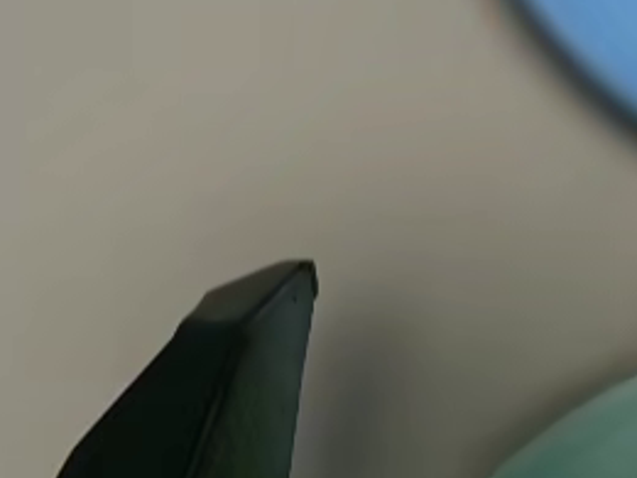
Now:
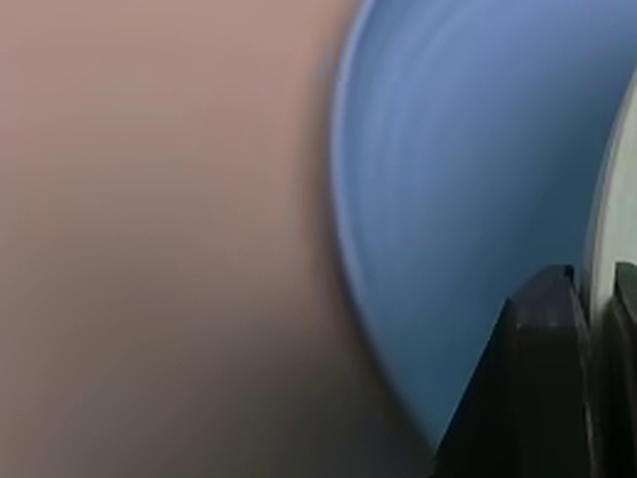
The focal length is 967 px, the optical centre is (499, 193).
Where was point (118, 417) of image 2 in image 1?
[404, 253]
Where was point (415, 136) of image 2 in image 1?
out of view
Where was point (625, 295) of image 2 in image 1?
on the gripper
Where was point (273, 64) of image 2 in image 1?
out of view
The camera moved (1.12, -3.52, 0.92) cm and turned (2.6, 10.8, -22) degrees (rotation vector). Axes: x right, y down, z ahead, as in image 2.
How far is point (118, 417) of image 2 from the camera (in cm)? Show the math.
Same point in image 1: (404, 253)
Lens distortion: small
With the camera's turn undone = (404, 253) rotated by (-2.6, -10.8, 22) degrees = (193, 222)
Parallax in y = 222 - 417 = -195 px
Pixels from centre = 222 - 193 = 29 px
Depth = (focal length × move down - pixels from centre × move ahead) / parallax = (967 × (-3.52) - 29 × 0.92) / (-195) = (-3403.84 - 26.68) / (-195) = -3430.52 / (-195) = 17.6 cm
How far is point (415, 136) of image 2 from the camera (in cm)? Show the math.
Same point in image 1: out of view, so can't triangulate
Estimated depth ≈ 21.2 cm
